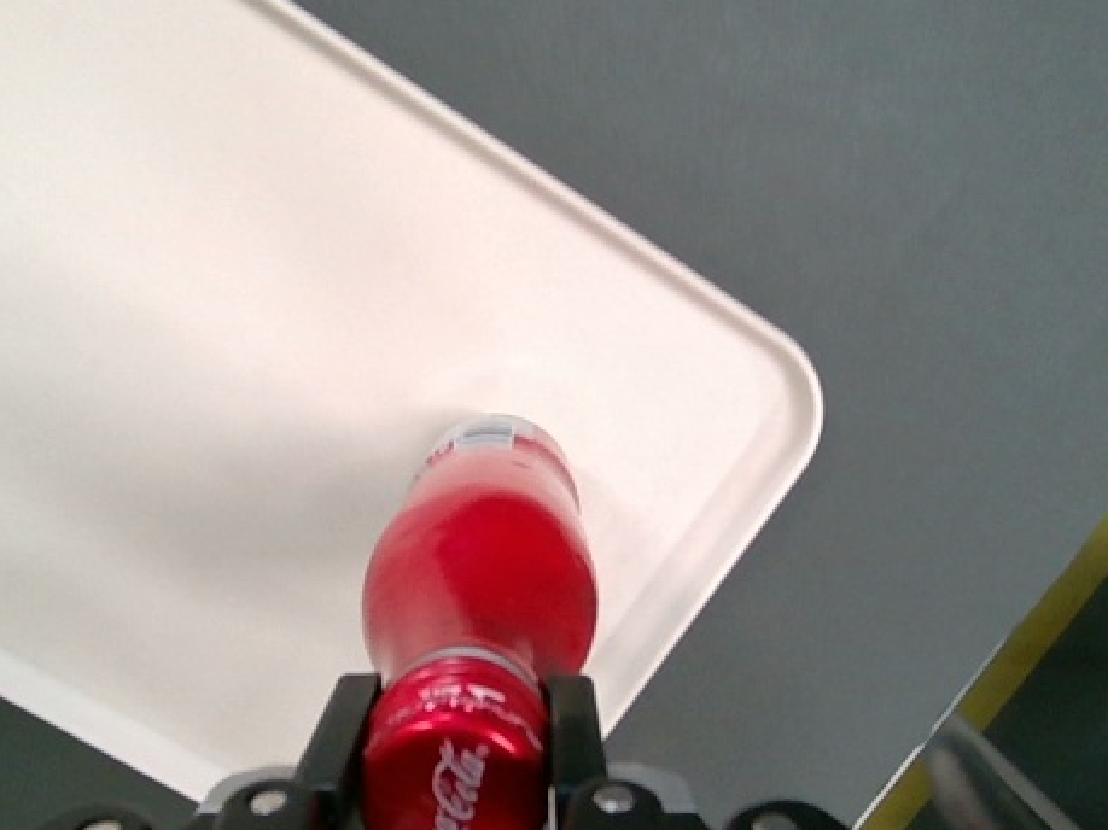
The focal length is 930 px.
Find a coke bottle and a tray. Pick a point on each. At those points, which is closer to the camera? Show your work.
Coke bottle: at (476, 575), depth ≈ 17.7 cm
Tray: at (90, 382), depth ≈ 31.2 cm
Comparison: 17.7 < 31.2
Closer to the camera: coke bottle
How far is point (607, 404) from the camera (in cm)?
31.8
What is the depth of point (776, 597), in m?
0.335
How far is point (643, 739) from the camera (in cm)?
34.6
